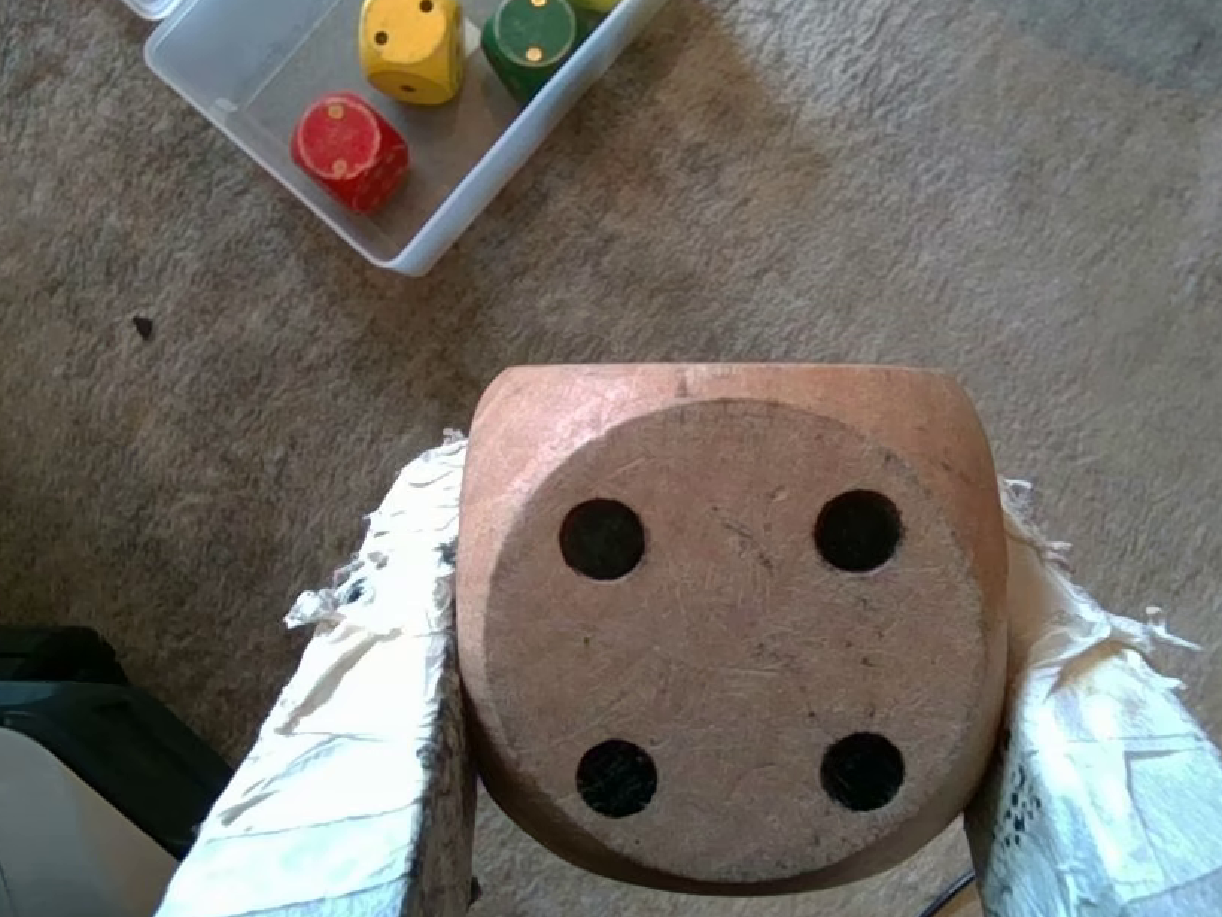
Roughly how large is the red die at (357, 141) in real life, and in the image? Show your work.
Physical span: about 4.8 cm
Edge pixels: (322, 184), (379, 116)
Apparent span = sqrt((379 - 322)^2 + (184 - 116)^2) = 89 px
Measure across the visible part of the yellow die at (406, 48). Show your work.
Physical span: about 5.5 cm
Edge pixels: (359, 48), (462, 48)
Apparent span = 462 - 359 = 103 px
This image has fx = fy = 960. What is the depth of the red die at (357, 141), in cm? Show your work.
Distance = focal length * physical span / apparent span = 960 * 4.8 / 89 = 51.8 cm
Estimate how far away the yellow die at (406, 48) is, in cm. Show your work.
Distance = focal length * physical span / apparent span = 960 * 5.5 / 103 = 51.3 cm
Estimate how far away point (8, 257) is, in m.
0.57
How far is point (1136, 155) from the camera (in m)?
0.57
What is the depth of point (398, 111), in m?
0.56
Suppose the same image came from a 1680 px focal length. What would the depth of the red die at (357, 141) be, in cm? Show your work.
Distance = focal length * physical span / apparent span = 1680 * 4.8 / 89 = 90.6 cm
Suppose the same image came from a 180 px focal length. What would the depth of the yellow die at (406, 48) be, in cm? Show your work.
Distance = focal length * physical span / apparent span = 180 * 5.5 / 103 = 9.6 cm
